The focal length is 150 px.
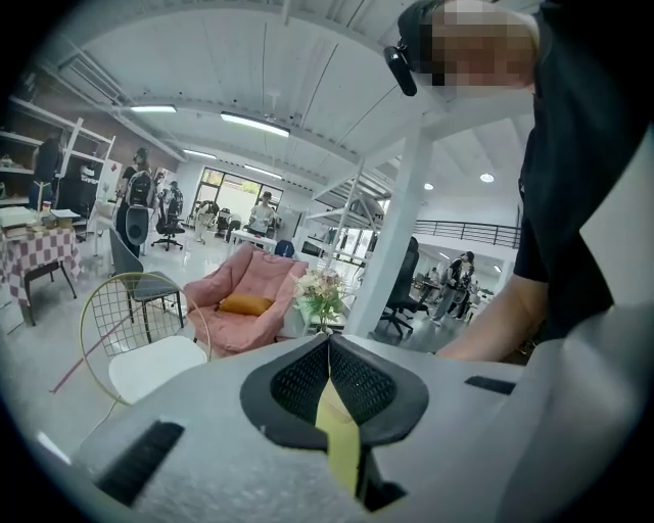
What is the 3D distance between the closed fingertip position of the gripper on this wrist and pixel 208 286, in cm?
112.6

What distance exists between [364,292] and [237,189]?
5.204 m

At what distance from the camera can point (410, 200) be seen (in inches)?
54.80

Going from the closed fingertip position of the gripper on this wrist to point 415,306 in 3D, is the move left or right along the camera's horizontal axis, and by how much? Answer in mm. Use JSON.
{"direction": "right", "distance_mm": 1002}

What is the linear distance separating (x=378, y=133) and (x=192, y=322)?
304.6 cm

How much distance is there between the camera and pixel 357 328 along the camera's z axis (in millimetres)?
1537

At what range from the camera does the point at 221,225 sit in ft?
15.273

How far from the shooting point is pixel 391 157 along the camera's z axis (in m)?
2.034

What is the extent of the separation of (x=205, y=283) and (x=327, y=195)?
2307 mm

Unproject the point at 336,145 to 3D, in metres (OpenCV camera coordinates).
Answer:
(0.173, -2.165, 2.553)

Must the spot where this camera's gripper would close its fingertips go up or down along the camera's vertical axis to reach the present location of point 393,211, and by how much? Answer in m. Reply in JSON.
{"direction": "up", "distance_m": 0.529}

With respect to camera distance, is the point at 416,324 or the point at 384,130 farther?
the point at 416,324

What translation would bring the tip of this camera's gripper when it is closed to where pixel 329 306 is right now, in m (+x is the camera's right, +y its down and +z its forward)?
(-0.003, 0.072, 0.281)

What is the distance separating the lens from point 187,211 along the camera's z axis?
4227 millimetres

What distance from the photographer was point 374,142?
2163mm

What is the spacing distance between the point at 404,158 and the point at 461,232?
21.427ft

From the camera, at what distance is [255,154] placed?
12.036 feet

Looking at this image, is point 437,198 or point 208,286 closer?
point 208,286

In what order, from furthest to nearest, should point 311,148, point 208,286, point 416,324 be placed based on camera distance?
point 311,148, point 416,324, point 208,286

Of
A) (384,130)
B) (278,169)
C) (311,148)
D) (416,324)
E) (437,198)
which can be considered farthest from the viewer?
(437,198)

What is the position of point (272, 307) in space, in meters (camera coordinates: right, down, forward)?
(-0.347, 0.309, 0.916)

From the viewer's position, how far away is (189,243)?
3.222m

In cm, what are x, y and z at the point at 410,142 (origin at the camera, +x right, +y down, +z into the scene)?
(94.0, -132.9, 138.7)

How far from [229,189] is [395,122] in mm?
5096

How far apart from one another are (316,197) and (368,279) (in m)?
2.056

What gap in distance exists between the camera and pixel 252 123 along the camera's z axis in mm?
1808

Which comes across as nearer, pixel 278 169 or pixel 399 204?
pixel 399 204
